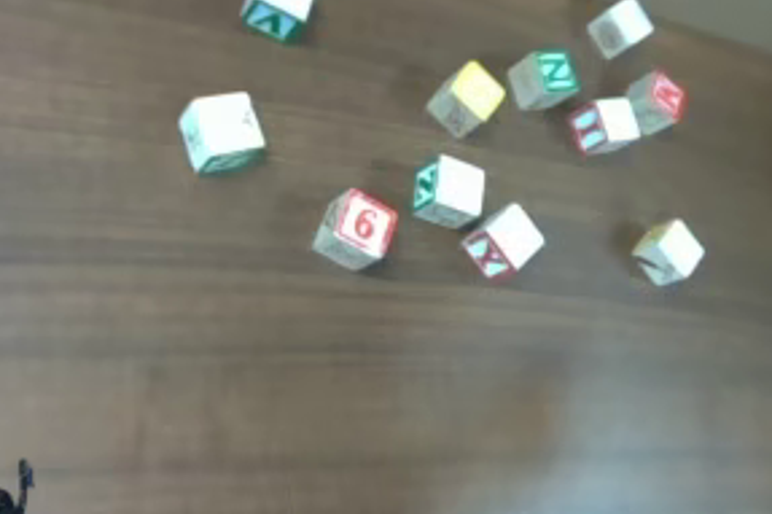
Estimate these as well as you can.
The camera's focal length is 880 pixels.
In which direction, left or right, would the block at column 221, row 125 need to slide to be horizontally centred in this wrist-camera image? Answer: Right
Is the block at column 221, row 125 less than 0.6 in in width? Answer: No
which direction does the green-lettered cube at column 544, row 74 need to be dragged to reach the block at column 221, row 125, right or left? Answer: Left
